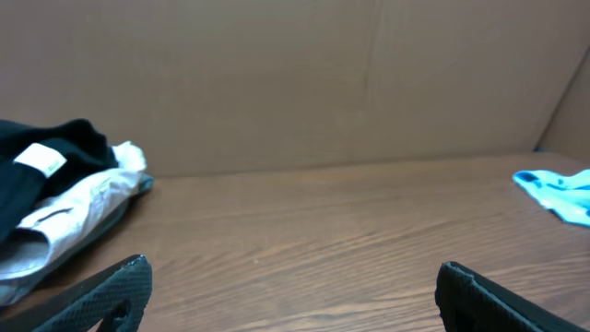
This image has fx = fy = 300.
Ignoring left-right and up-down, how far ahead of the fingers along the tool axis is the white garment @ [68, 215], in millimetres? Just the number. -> 184
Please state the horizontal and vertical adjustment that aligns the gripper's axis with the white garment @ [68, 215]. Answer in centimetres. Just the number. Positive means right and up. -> -23.7, -10.9
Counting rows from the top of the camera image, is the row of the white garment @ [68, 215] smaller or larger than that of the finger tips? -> smaller
